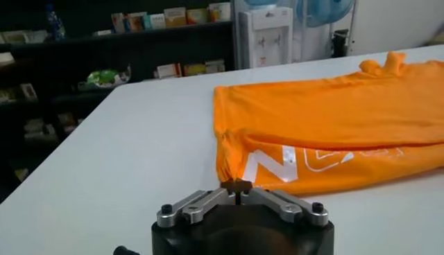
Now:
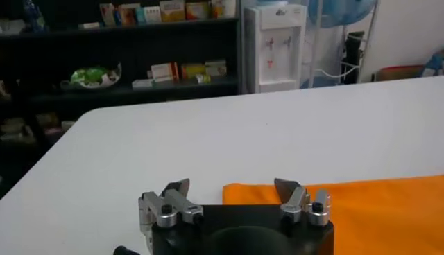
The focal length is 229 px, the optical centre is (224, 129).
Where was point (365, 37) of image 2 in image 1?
[348, 33]
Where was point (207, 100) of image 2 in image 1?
[204, 76]
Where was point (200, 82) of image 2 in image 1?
hidden
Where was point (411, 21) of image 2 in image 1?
[392, 18]
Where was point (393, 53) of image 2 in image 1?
[378, 48]
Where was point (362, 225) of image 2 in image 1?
[288, 120]
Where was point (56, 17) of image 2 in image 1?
[73, 27]
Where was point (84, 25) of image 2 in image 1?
[98, 33]
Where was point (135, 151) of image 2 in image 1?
[156, 102]
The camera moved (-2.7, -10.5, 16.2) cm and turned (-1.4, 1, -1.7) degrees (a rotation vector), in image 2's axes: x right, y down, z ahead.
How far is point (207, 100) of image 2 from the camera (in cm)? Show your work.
Same point in image 1: (204, 76)
Lens distortion: small
Without the rotation = (204, 76) rotated by (1.4, -1, 1.7) degrees = (202, 69)
Parallax in y = 69 - 100 = -31 px
Pixels from centre = 69 - 129 = -60 px
Depth = (focal length · move down - pixels from centre · move ahead) / parallax = (229 · (-10.5) - (-60) · 16.2) / (-31) = (-2404.5 - (-972)) / (-31) = -1432.5 / (-31) = 46.2 cm
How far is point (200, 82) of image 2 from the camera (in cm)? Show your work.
Same point in image 1: hidden, so can't triangulate
Estimated depth ≈ 150.3 cm
